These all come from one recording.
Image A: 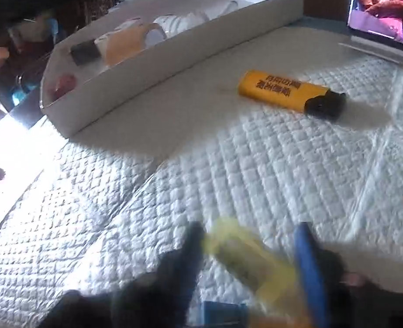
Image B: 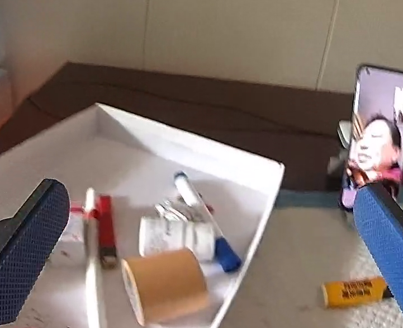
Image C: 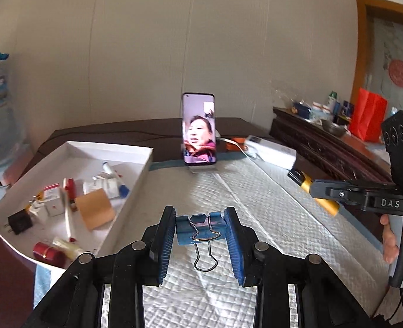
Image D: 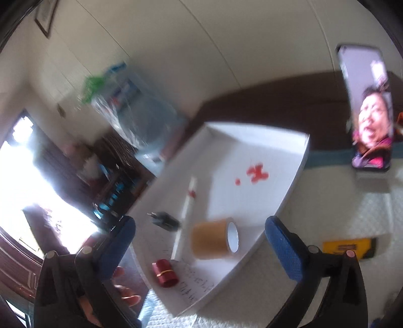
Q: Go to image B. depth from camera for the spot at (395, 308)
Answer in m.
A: Its depth is about 0.254 metres.
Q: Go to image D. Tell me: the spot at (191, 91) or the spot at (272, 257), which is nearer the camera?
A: The nearer one is the spot at (272, 257).
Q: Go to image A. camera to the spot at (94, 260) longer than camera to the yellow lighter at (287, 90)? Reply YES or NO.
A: NO.
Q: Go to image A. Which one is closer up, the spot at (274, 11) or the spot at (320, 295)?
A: Looks like the spot at (320, 295).
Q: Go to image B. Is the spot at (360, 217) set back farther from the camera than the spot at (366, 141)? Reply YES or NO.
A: NO.
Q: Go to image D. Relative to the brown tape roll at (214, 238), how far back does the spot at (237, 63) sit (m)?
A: 0.293 metres, approximately.
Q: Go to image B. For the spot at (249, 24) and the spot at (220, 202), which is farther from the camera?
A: The spot at (249, 24) is farther.
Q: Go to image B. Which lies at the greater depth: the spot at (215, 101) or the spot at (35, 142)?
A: The spot at (215, 101), by depth.
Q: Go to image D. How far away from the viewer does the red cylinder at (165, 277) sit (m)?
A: Approximately 0.182 metres.
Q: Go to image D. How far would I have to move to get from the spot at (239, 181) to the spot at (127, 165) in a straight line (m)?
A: Roughly 1.319 metres.
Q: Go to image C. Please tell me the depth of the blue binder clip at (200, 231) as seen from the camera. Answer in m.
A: Close to 0.109 metres.
